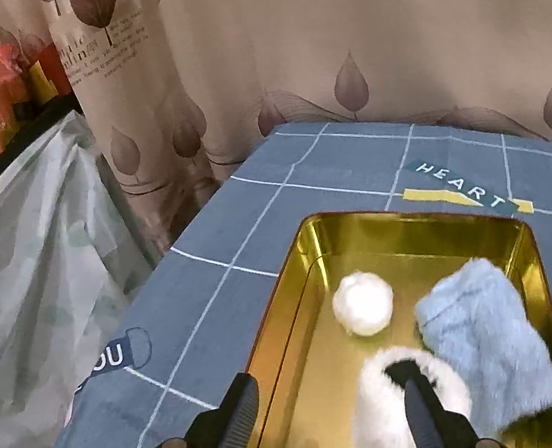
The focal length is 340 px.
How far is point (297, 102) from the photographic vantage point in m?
0.507

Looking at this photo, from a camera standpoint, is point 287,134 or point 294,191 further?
point 287,134

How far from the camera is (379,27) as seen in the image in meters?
0.371

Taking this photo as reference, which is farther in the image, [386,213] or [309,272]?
[309,272]

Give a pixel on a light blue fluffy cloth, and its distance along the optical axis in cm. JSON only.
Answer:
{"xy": [490, 345], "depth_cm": 15.3}

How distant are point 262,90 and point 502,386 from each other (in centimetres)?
50.6

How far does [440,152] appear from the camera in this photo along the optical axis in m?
0.374

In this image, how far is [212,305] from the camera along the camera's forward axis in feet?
0.947

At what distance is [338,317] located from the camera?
0.731 ft

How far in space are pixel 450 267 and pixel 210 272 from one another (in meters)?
0.213

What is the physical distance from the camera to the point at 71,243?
581 millimetres

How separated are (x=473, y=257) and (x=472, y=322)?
3.32 inches

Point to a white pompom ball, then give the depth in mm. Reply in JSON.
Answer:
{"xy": [363, 303], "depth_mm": 212}

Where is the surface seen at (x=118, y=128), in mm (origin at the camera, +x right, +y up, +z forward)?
(-262, 167, 514)

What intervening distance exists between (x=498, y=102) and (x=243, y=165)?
34.7 centimetres

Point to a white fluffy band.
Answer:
(387, 428)

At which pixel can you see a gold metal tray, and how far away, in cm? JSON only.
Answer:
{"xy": [281, 295], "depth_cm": 22.3}

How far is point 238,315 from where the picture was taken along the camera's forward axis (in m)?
0.274

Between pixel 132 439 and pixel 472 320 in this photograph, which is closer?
pixel 472 320

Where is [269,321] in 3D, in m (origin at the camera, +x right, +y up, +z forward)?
(-0.004, -0.060, 0.205)

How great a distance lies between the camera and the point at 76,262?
58.4 centimetres
